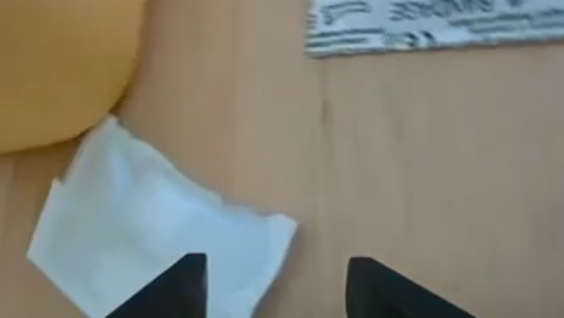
The forward distance from the fingertips along the approach axis to the flat white sachet at pixel column 158, row 235 is 5.0 cm.
To be in line with the flat white sachet at pixel column 158, row 235, the fingertips should slide 2.9 cm left.
